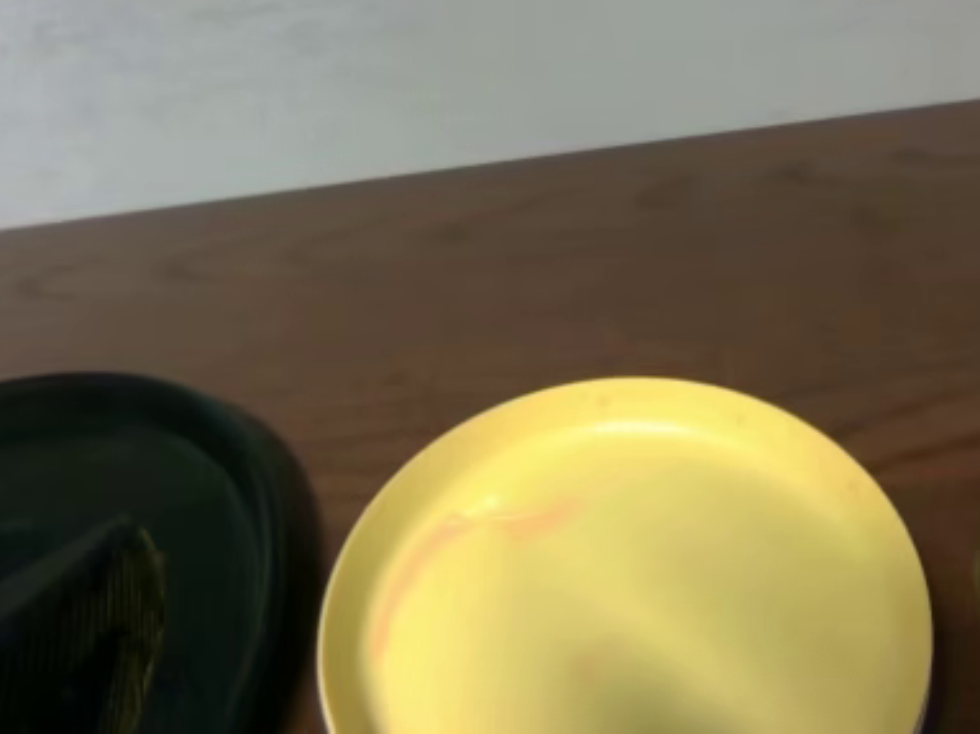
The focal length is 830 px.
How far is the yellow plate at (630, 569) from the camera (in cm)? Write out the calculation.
Physical span ≈ 18.9 cm
Edges: (341, 556), (914, 556)
Apparent span = 914 − 341 = 573 px
Distance from the camera = focal length × physical span / apparent span = 830 × 18.9 / 573 = 27.4 cm
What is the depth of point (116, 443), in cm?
39.8
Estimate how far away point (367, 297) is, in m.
0.489
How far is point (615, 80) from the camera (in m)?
0.596
